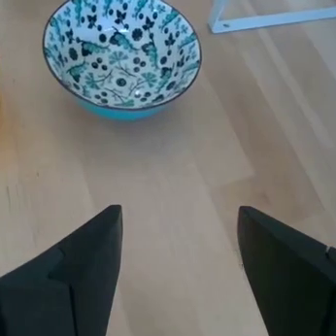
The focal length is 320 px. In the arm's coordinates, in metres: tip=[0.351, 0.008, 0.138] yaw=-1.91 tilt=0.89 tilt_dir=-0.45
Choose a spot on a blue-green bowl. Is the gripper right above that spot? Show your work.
Blue-green bowl: at (121, 54)
Going straight down, the gripper lands at: (137, 297)
Error right in the image ~ -0.023 m
Error up in the image ~ 0.202 m
Image right, in the arm's axes = (cos(yaw), sin(yaw)) = (cos(-1.91), sin(-1.91)) = (-0.333, -0.943)
Image up, in the arm's axes = (-sin(yaw), cos(yaw)) = (0.943, -0.333)
Move = error right * image right + error up * image up = -0.023 * (-0.333, -0.943) + 0.202 * (0.943, -0.333) = (0.198, -0.046) m
New position = tip + move = (0.351, 0.008) + (0.198, -0.046) = (0.549, -0.038) m
Distance to move = sqrt(0.198**2 + (-0.046)**2) = 0.203 m
Lined up (within 0.02 m)? 0.203 >= 0.02, so no
